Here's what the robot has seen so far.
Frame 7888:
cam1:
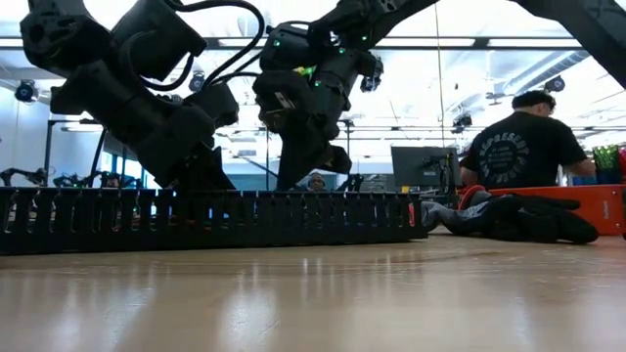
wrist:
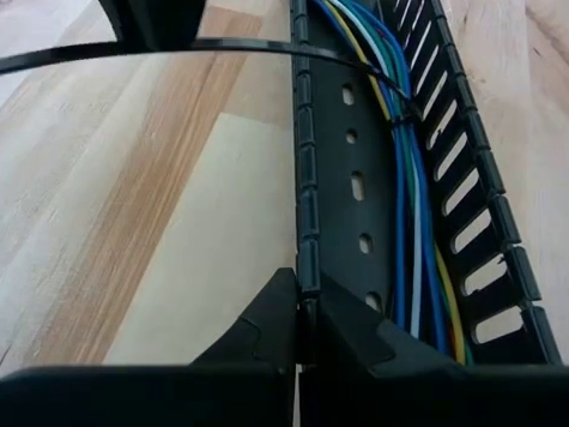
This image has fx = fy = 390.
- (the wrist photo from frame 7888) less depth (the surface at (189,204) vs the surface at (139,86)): The surface at (189,204).
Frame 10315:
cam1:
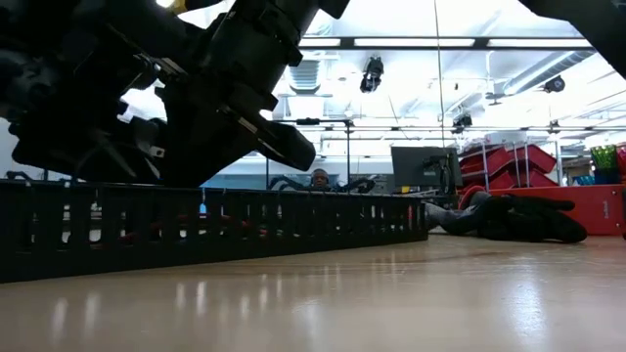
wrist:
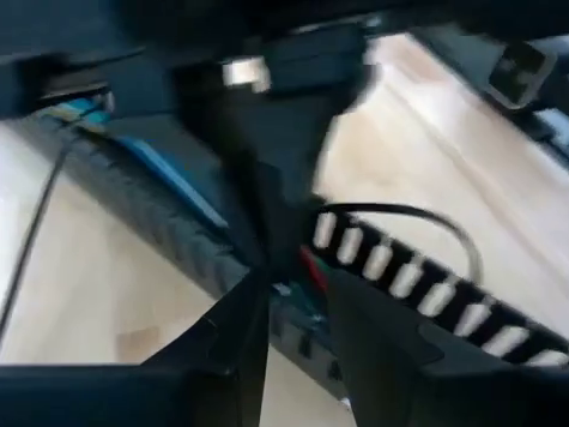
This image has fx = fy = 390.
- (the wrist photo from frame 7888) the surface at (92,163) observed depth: 0.16 m.
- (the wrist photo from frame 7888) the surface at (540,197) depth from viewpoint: 0.17 m.
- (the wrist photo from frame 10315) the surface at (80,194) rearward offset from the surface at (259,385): 0.15 m.
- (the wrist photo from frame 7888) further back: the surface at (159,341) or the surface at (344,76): The surface at (344,76).
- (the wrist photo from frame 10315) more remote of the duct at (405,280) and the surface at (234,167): The duct at (405,280).
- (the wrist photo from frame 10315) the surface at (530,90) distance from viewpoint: 0.29 m.
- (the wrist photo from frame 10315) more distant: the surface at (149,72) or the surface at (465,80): The surface at (465,80).
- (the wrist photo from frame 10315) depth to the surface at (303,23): 0.10 m.
